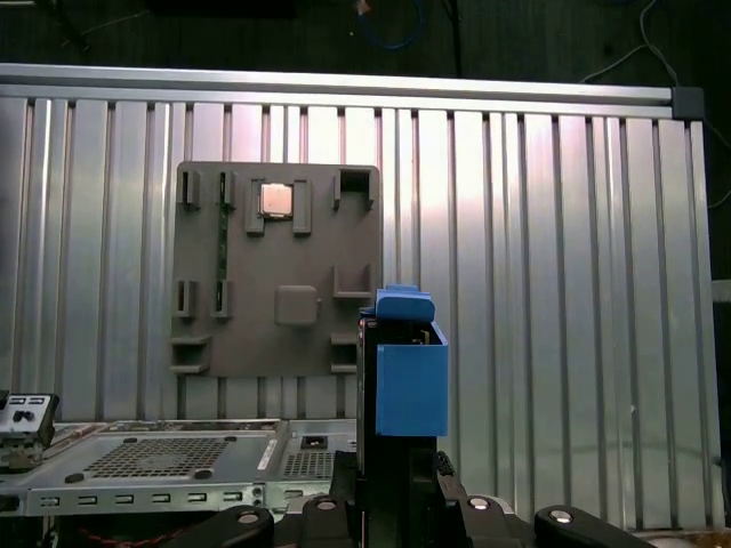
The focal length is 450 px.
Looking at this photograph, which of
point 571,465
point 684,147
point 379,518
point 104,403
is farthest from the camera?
point 684,147

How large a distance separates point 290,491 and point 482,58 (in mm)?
1392

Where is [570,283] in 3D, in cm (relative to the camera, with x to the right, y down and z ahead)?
(22.1, 0.5, 48.4)

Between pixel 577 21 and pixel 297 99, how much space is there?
1324mm

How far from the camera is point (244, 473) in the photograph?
30.1 centimetres

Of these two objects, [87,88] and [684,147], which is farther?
[684,147]

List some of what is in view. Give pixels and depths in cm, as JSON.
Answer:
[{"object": "blue bracket", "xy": [409, 372], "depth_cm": 12.4}]

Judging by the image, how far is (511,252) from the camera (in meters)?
0.48

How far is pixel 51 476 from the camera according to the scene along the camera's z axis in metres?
0.29

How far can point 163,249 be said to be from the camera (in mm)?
455

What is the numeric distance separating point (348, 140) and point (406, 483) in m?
0.41

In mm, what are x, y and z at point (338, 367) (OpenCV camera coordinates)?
(-25, 81, 419)

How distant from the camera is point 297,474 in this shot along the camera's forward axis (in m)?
0.30

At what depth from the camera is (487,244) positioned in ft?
1.58

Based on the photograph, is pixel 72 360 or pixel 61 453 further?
pixel 72 360

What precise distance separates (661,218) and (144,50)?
1.37m

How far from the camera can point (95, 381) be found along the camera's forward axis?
0.44m

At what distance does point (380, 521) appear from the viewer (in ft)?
0.42
